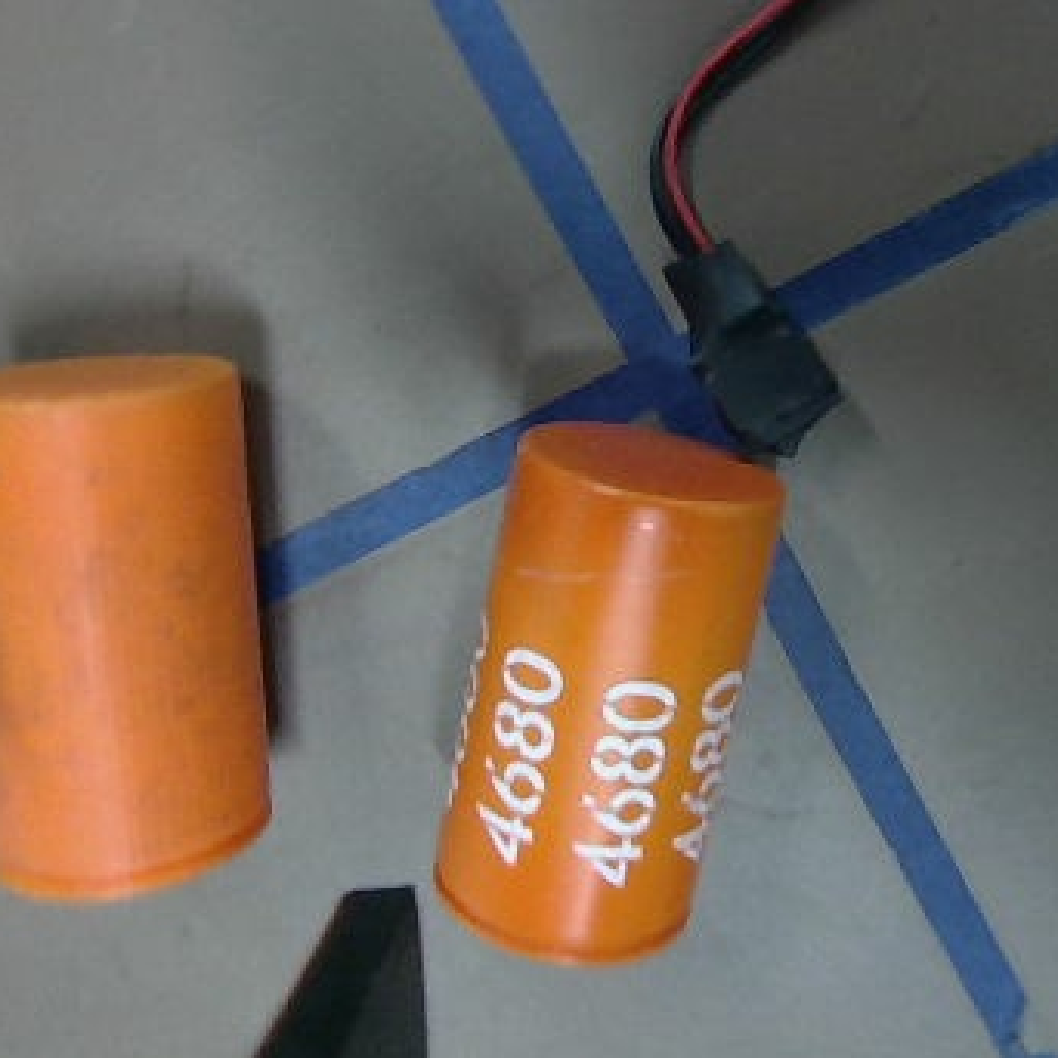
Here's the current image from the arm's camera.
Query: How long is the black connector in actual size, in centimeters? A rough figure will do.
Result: 4
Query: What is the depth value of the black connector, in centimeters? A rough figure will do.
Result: 25
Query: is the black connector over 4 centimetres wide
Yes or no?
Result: no
